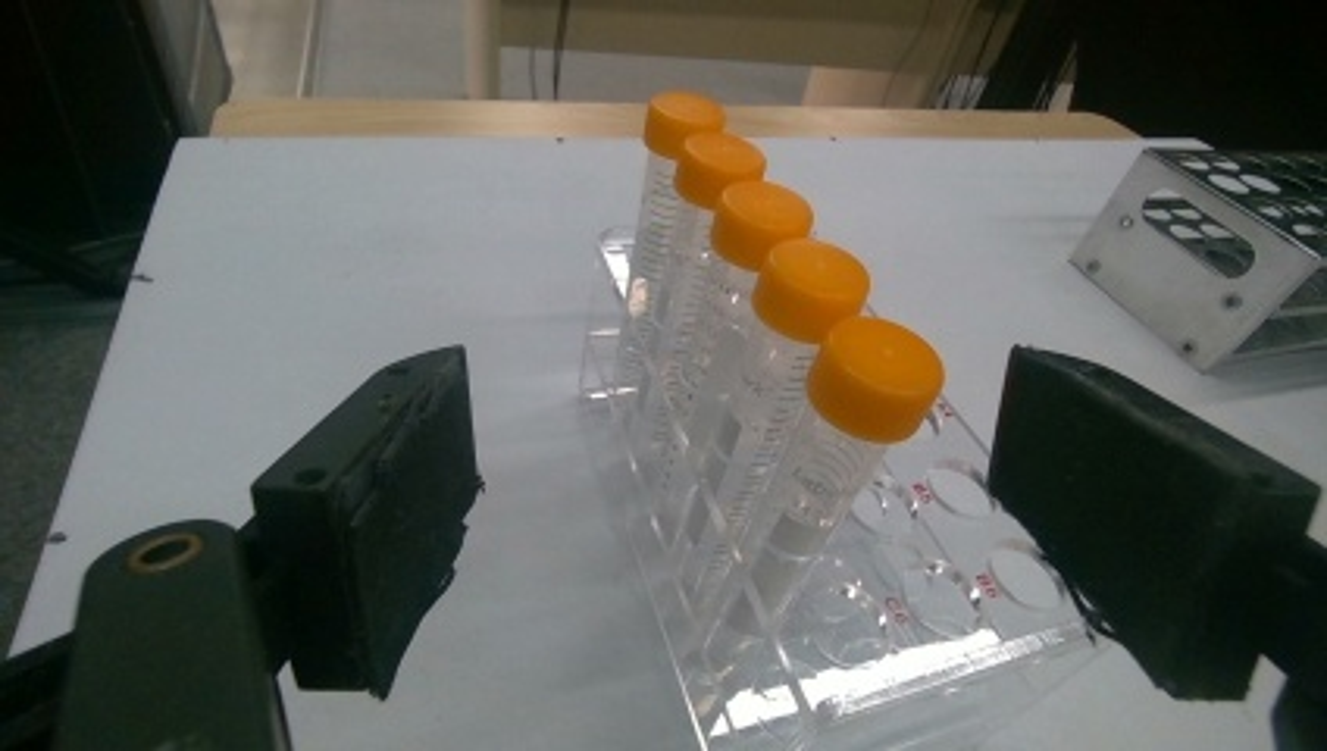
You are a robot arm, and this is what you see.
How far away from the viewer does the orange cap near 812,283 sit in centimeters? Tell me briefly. The camera is 12.5 cm from the orange cap near 812,283.
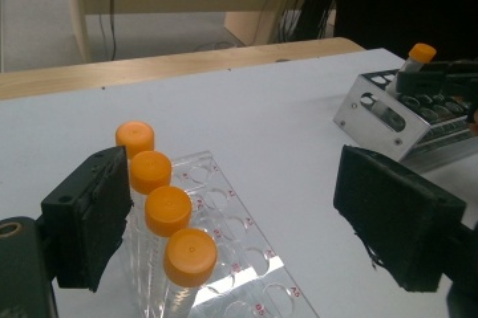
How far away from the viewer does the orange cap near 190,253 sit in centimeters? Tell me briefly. The camera is 11.1 cm from the orange cap near 190,253.
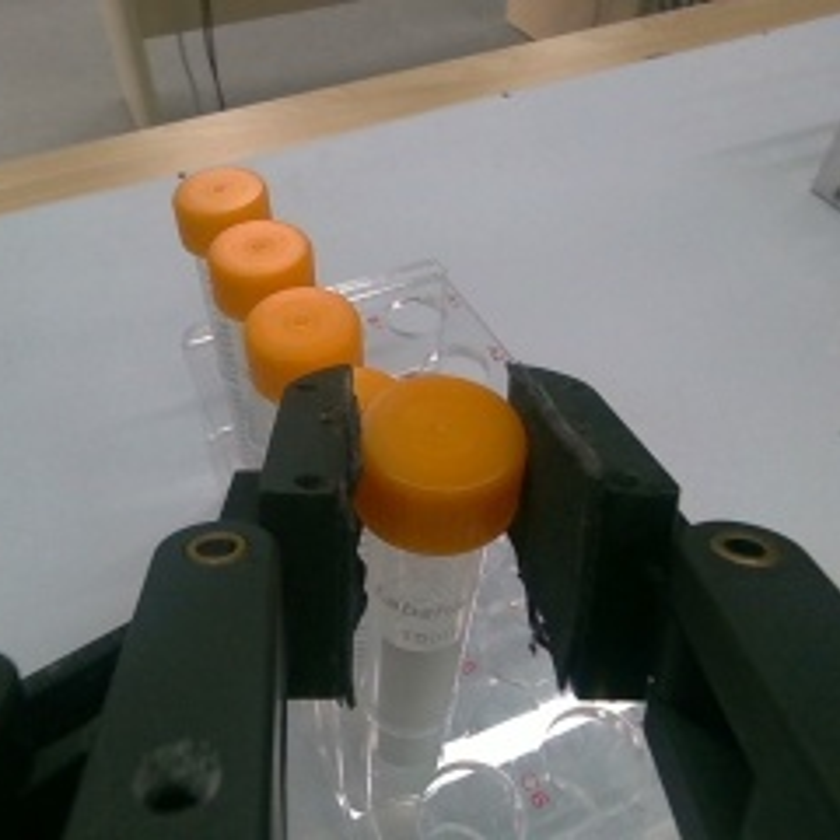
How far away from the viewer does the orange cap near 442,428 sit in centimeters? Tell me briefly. The camera is 9.8 cm from the orange cap near 442,428.
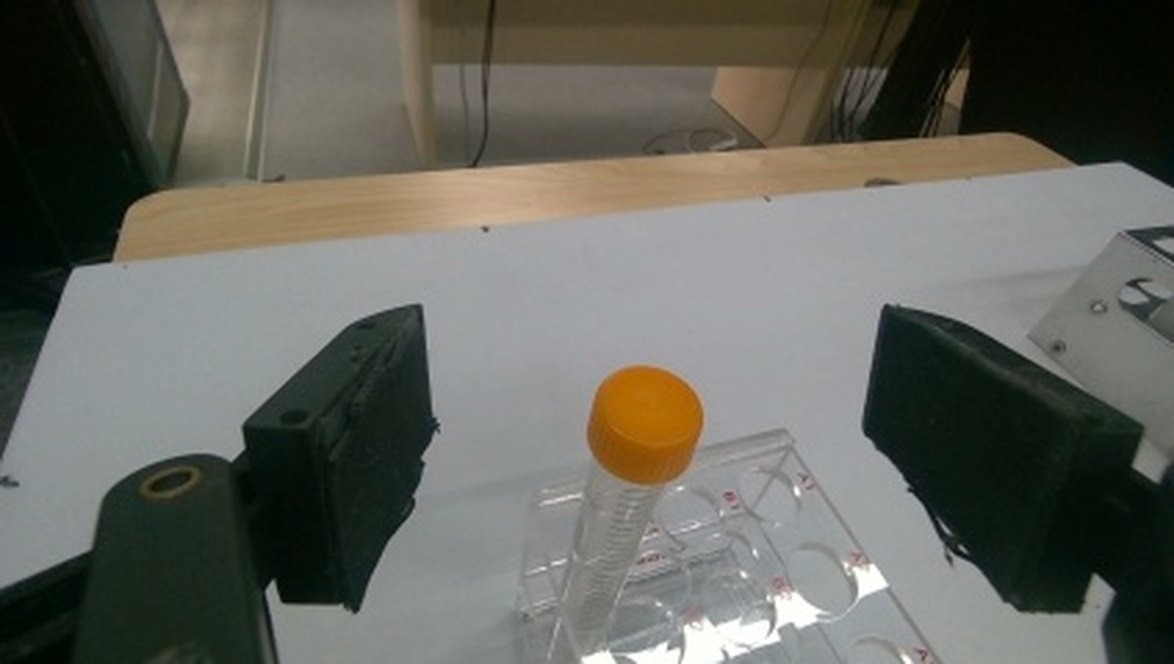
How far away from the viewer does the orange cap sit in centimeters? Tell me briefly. The camera is 11.1 cm from the orange cap.
